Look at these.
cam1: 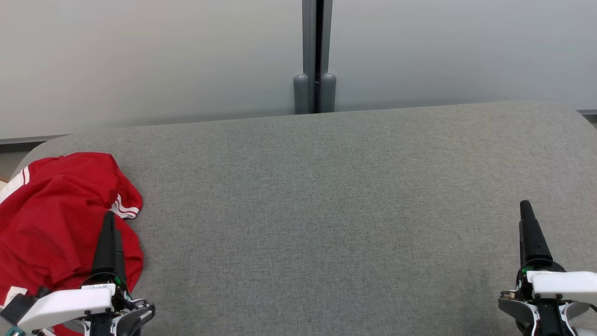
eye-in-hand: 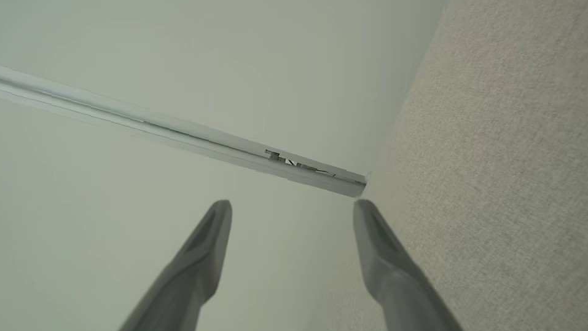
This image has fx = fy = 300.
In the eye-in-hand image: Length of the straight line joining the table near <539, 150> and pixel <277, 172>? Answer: approx. 0.623 m
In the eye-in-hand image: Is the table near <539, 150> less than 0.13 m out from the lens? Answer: no
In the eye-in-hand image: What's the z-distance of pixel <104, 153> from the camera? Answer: approx. 0.733 m
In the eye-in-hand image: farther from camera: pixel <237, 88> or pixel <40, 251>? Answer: pixel <40, 251>
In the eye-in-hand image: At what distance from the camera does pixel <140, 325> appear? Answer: approx. 0.060 m
